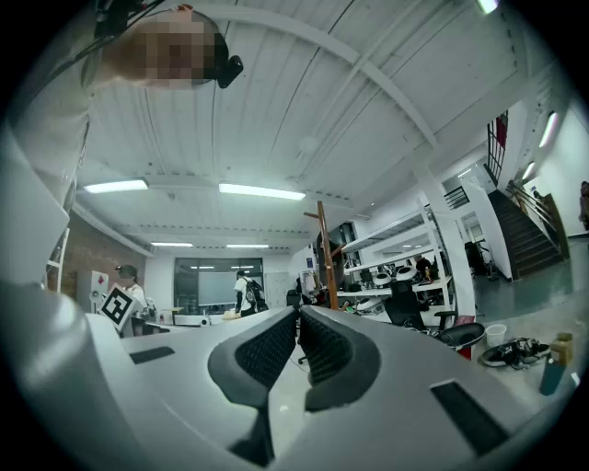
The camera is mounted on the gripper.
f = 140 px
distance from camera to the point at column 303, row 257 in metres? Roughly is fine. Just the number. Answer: 6.2
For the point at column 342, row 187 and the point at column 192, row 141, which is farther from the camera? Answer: point at column 342, row 187
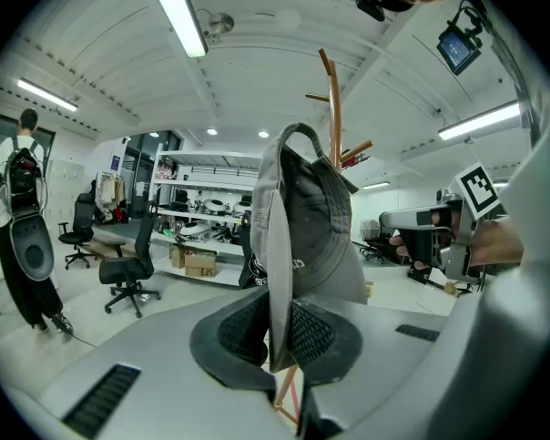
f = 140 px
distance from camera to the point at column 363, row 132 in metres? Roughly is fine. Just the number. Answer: 2.1
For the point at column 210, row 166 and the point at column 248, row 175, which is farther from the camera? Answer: point at column 248, row 175
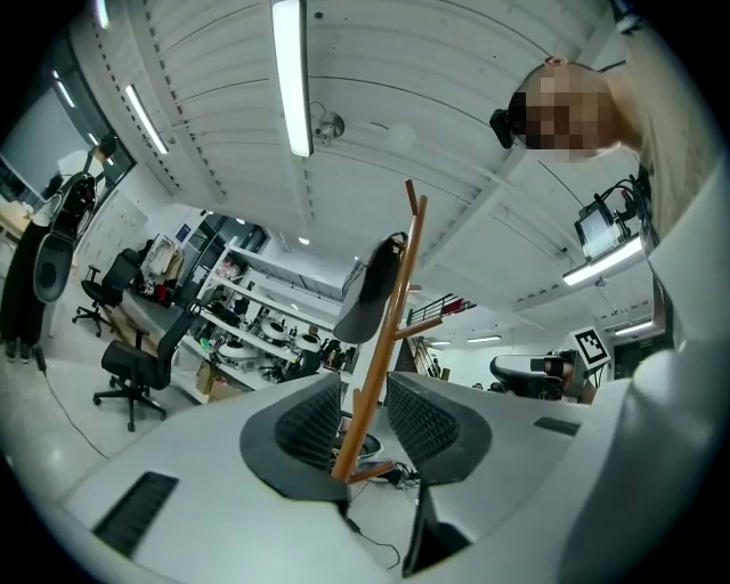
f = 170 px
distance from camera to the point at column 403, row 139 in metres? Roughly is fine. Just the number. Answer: 1.0
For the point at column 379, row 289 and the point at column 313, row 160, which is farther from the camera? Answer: point at column 313, row 160
